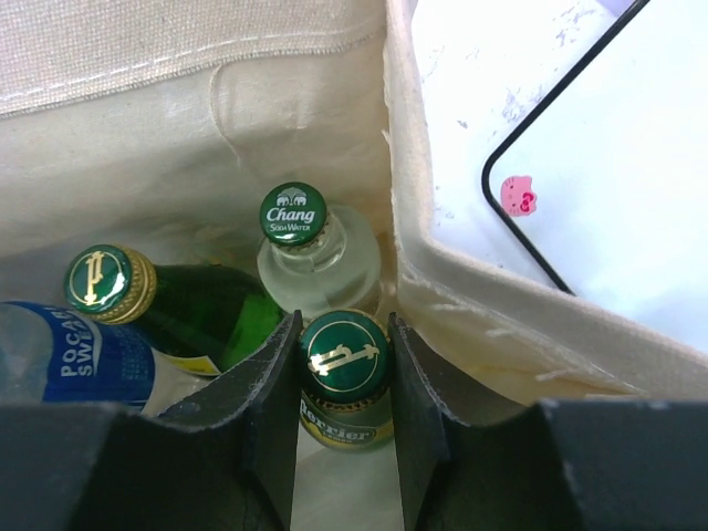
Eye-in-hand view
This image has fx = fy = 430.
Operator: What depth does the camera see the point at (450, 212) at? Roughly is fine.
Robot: 339 mm
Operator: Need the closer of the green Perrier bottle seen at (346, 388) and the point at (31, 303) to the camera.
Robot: The green Perrier bottle seen at (346, 388)
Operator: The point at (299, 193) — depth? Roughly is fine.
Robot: 168 mm
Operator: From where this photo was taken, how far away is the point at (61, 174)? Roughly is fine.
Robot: 139 mm
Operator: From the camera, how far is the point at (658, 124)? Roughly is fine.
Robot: 234 mm
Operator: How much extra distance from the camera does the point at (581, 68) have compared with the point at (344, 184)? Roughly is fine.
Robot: 65 mm
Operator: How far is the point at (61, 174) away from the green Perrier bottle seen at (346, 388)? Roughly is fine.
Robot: 115 mm
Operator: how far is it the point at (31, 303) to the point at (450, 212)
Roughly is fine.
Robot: 271 mm
